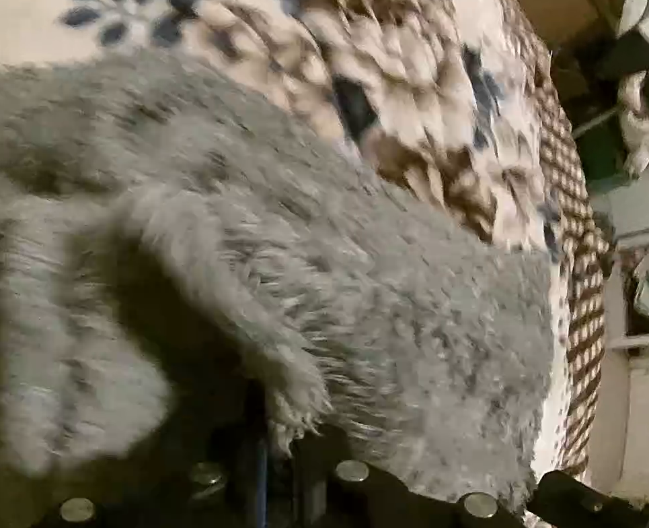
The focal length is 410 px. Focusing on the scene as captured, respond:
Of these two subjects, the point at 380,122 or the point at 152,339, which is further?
the point at 380,122

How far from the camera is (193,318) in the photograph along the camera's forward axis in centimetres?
11.1

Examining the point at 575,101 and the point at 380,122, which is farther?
the point at 575,101

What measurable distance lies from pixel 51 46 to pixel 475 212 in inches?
11.84

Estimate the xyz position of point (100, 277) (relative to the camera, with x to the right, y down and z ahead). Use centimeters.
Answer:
(-6.3, 0.3, 10.3)

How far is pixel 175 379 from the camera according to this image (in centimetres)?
11.2

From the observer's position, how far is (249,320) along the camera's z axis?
113mm

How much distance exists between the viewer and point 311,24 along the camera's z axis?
244 millimetres

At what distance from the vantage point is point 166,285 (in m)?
0.108

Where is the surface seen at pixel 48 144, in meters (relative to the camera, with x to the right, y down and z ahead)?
(-0.088, -0.041, 0.107)

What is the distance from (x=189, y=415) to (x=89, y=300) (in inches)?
1.78

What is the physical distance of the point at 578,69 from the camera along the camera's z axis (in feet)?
5.230

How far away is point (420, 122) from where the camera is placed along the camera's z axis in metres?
0.281

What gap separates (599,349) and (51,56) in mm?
700

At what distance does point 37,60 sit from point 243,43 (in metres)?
0.116

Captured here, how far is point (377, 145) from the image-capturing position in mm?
252

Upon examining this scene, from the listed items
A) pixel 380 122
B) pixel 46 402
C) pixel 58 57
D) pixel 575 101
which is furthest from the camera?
pixel 575 101

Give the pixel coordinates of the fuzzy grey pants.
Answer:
[376,296]
